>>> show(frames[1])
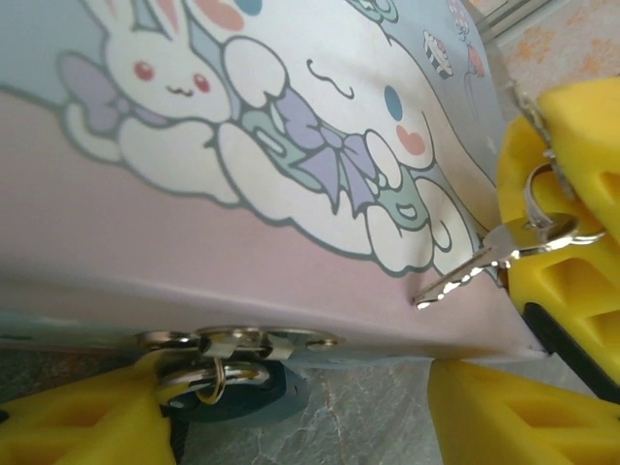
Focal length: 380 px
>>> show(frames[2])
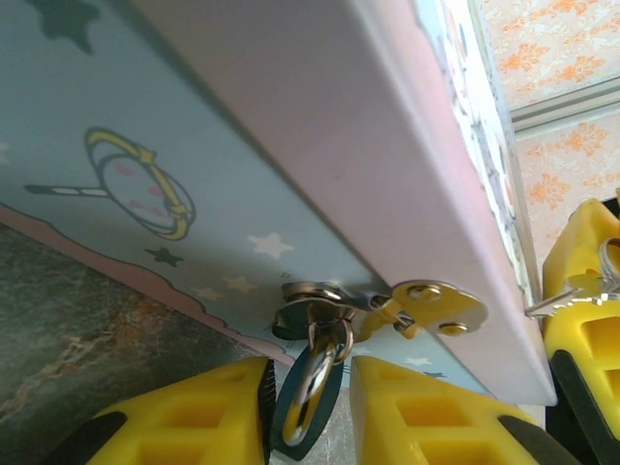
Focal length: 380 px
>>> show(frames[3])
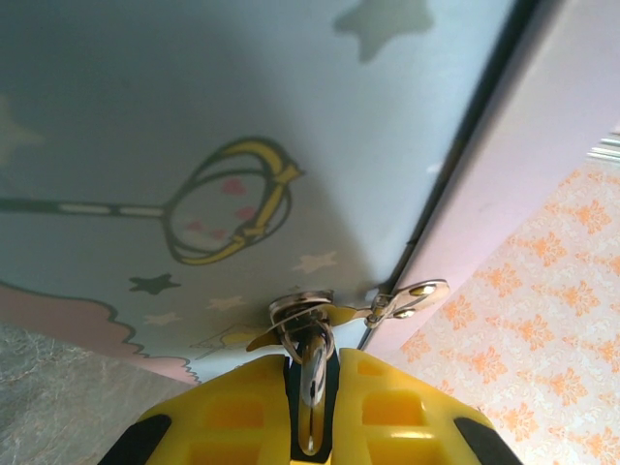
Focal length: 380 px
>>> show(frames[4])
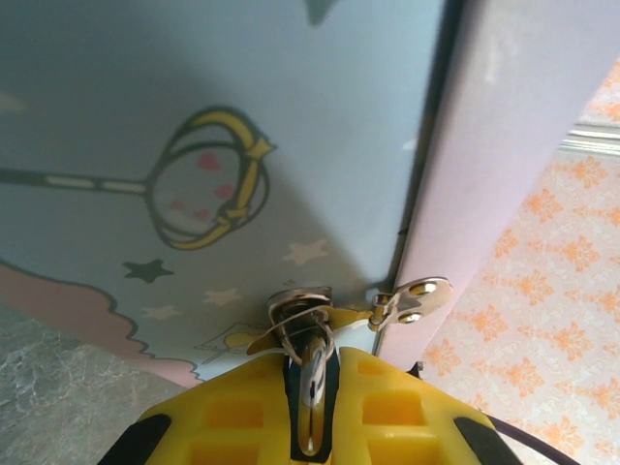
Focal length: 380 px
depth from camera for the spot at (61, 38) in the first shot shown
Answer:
The camera is 3.5 cm from the spot at (61, 38) in the first shot shown.
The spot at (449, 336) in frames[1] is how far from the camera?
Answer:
Depth: 6.3 cm.
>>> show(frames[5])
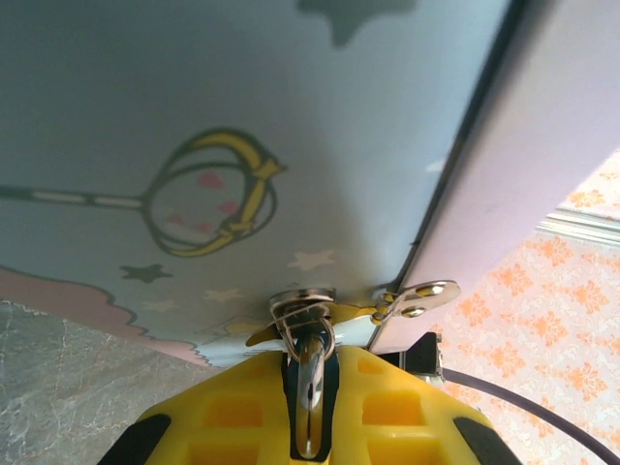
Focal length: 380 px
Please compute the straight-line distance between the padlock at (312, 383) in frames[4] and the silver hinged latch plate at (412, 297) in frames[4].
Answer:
Close to 2.6 cm.
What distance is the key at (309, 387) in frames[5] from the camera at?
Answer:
It's roughly 6.7 cm from the lens.
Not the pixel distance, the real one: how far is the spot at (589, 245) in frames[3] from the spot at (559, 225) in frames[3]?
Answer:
They're about 5.7 cm apart.
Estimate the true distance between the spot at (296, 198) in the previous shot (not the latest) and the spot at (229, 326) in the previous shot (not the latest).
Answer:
Close to 4.3 cm.
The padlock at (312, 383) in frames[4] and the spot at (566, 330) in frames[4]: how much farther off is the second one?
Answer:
That's about 53.2 cm.
